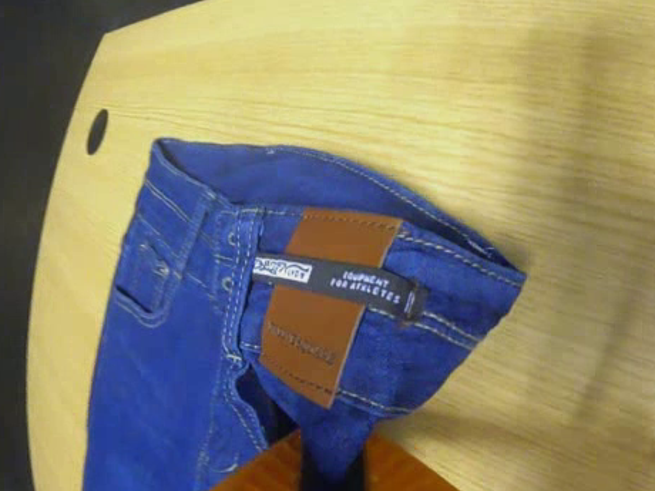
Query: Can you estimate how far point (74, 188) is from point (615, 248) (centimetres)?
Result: 48.9 centimetres
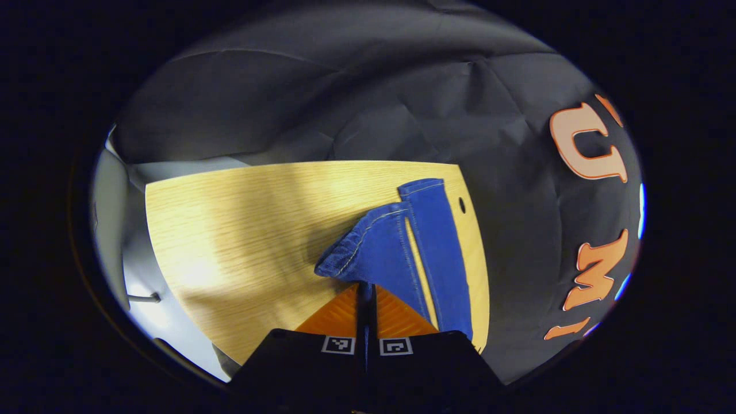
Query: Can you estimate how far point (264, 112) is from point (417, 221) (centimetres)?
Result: 58.4 centimetres
